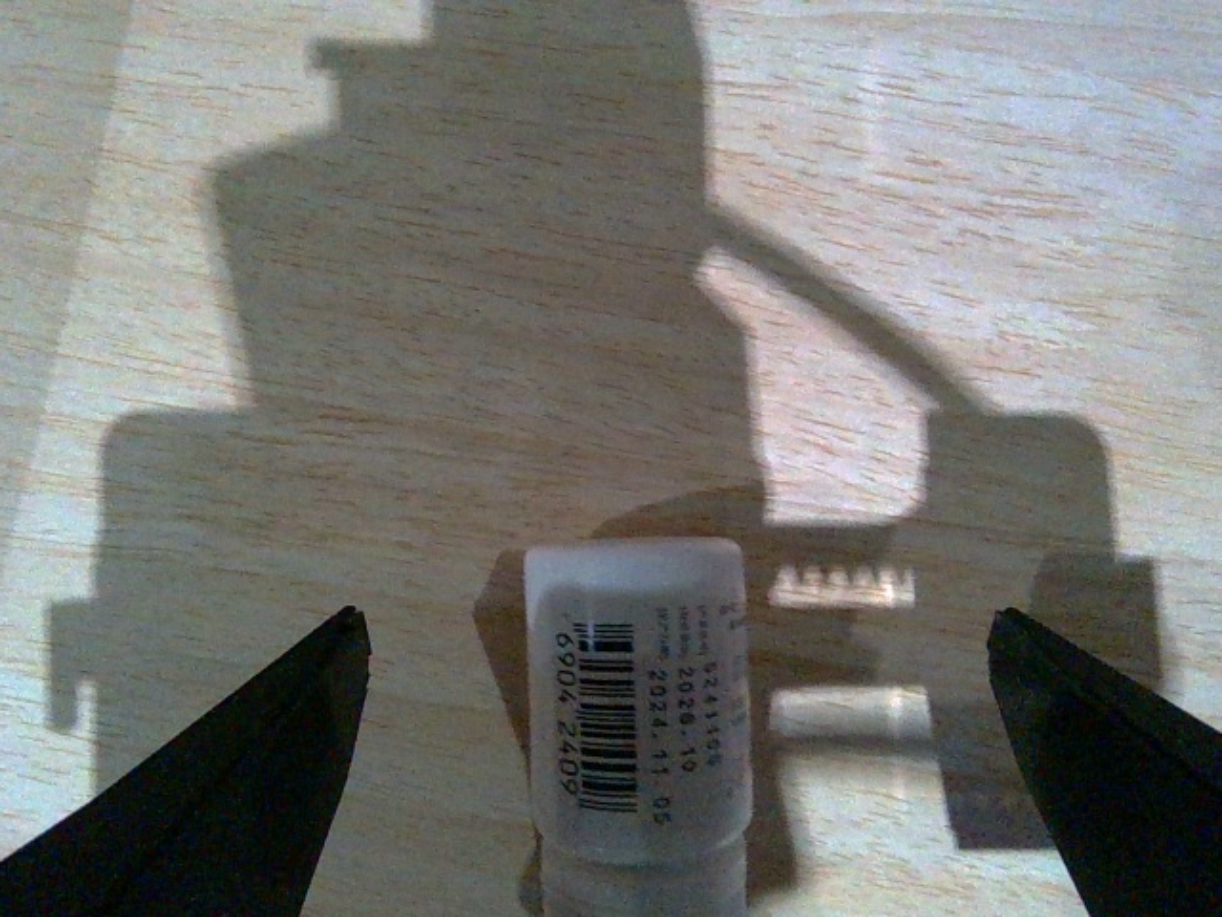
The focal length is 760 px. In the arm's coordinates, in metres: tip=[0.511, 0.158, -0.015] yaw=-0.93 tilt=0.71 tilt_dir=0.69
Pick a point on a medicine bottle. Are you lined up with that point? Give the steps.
Medicine bottle: at (634, 717)
Going straight down, the gripper lands at: (671, 638)
Gap right in the picture ≈ -0.005 m
Gap up in the picture ≈ -0.009 m
Picture right, in the arm's axes = (cos(yaw), sin(yaw)) = (cos(-0.93), sin(-0.93)) = (0.598, -0.802)
Picture up, in the arm's axes = (-sin(yaw), cos(yaw)) = (0.802, 0.598)
Move = gap right × picture right + gap up × picture up = -0.005 × (0.598, -0.802) + (-0.009) × (0.802, 0.598) = (-0.010, -0.001) m
Target = tip + move = (0.511, 0.158) + (-0.010, -0.001) = (0.501, 0.157) m
Length of the move = √((-0.010)² + (-0.001)²) = 0.010 m
Lined up (within 0.02 m)? 0.010 < 0.02, so yes
